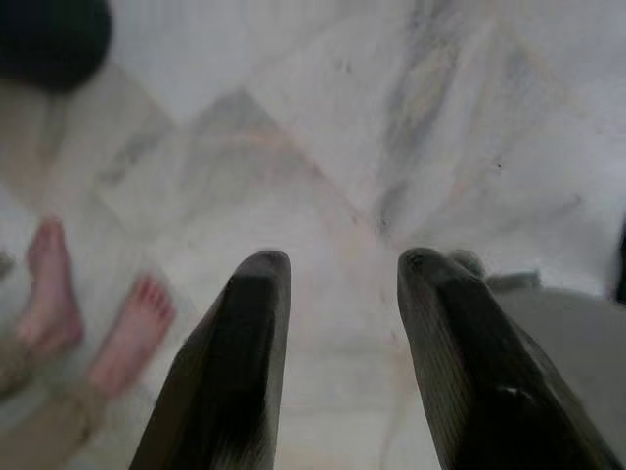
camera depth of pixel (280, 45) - 61.2 centimeters
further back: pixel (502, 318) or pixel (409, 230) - Pixel (409, 230)
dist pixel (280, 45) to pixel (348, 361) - 51.1 centimeters
